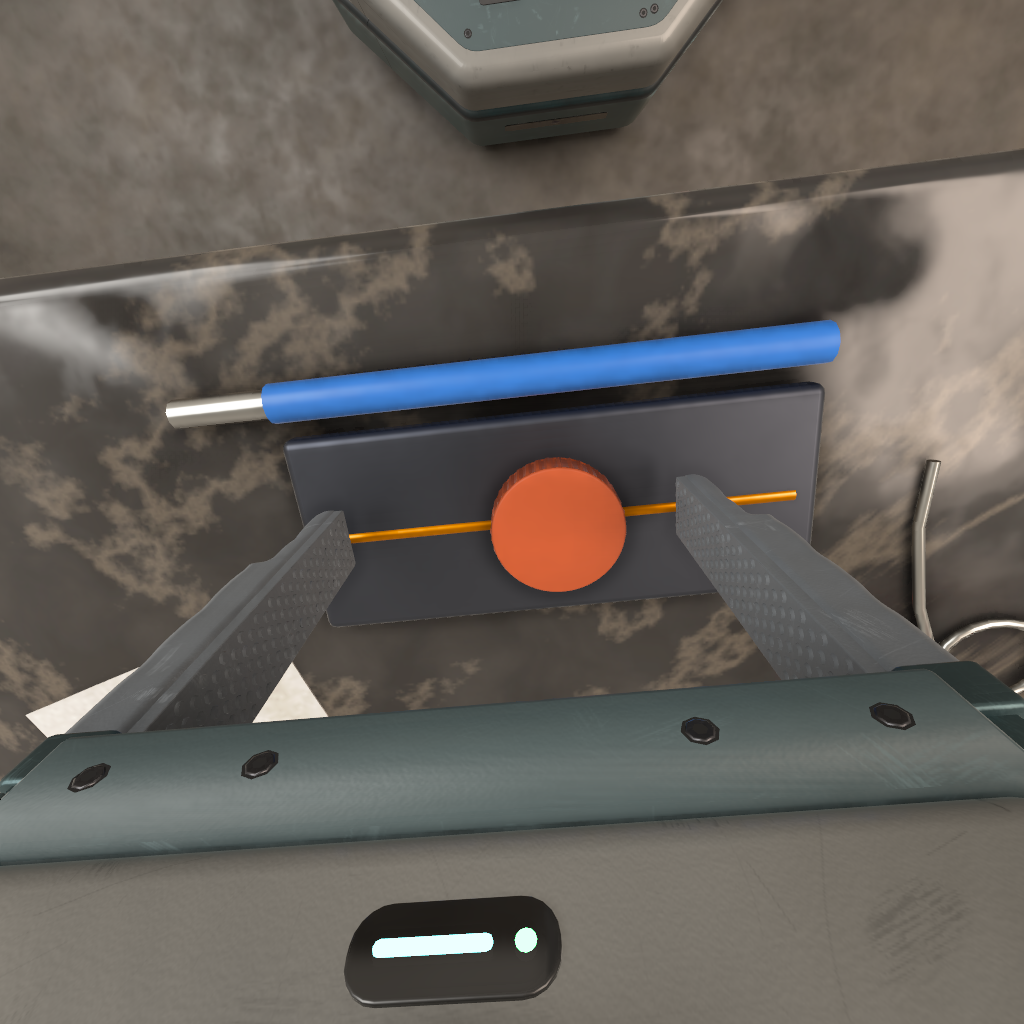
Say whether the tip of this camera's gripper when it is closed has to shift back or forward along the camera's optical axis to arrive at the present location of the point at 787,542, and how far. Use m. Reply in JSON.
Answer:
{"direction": "back", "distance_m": 0.070}

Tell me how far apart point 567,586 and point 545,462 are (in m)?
0.052

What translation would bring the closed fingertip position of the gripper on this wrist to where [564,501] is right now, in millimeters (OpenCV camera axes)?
(21, -8, -3)

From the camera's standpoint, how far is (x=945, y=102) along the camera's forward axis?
0.791 meters

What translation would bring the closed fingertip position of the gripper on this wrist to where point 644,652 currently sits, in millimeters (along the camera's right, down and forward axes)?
(66, 66, 54)

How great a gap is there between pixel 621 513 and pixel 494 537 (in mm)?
51

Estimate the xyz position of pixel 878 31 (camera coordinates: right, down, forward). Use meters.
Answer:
(0.529, -0.694, 0.762)

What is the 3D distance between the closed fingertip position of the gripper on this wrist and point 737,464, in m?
0.096

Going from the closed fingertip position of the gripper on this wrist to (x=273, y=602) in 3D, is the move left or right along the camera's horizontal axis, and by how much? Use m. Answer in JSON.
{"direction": "left", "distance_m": 0.065}

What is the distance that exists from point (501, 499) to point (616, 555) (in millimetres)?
52

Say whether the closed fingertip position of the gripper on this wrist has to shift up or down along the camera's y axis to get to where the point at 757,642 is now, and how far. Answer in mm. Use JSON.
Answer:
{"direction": "down", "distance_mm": 30}

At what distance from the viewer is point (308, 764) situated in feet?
0.230

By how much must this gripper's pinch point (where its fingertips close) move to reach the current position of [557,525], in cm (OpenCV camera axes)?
(1.9, 0.1, 0.0)

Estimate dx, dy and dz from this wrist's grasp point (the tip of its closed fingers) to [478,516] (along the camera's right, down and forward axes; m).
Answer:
(-0.014, -0.002, 0.017)

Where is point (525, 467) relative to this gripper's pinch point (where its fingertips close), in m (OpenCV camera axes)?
(0.006, -0.022, 0.005)

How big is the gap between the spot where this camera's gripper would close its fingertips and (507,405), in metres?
0.050

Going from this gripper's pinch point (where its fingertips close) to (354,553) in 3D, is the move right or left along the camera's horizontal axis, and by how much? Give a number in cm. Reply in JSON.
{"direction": "left", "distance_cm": 6.9}

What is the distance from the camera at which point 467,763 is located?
67 mm

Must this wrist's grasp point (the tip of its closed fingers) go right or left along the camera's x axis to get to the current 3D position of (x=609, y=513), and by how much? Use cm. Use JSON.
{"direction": "right", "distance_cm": 3.9}

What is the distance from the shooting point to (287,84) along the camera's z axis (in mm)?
791
